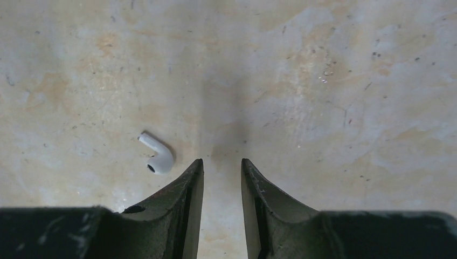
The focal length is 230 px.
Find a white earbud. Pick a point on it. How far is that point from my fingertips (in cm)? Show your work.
Where the fingertips would meet: at (222, 163), depth ≈ 14.9 cm
White earbud: at (160, 163), depth ≈ 16.5 cm
Forward = object depth − fingertip depth = 16.5 − 14.9 = 1.6 cm
Right of the fingertips ≈ -4.4 cm
Down from the fingertips ≈ 0.2 cm
Distance = √(forward² + right² + down²) = √(1.6² + (-4.4)² + 0.2²) = 4.7 cm
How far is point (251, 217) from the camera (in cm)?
9.0
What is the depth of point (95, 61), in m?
0.143
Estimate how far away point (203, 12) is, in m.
0.131
